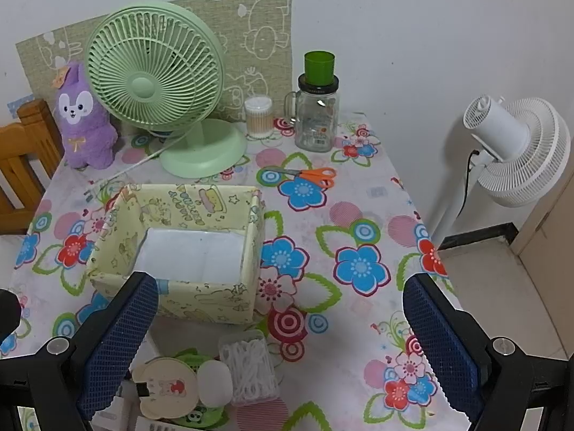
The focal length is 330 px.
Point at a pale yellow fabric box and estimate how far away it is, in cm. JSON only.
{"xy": [191, 207], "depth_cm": 45.4}
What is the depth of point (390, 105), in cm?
75.7
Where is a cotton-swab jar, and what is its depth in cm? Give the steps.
Location: (259, 107)
Endpoints: (257, 95), (259, 137)
Span in pixels = sqrt((259 - 257)^2 + (137 - 95)^2) = 42 px
Physical span ≈ 8.5 cm
Depth = focal length * physical span / span in pixels = 330 * 8.5 / 42 = 66.8 cm
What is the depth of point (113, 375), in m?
0.075
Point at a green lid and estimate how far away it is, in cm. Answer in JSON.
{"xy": [319, 64], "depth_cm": 51.8}
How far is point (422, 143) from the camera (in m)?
0.854
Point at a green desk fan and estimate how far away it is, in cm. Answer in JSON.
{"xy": [152, 59], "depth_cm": 38.7}
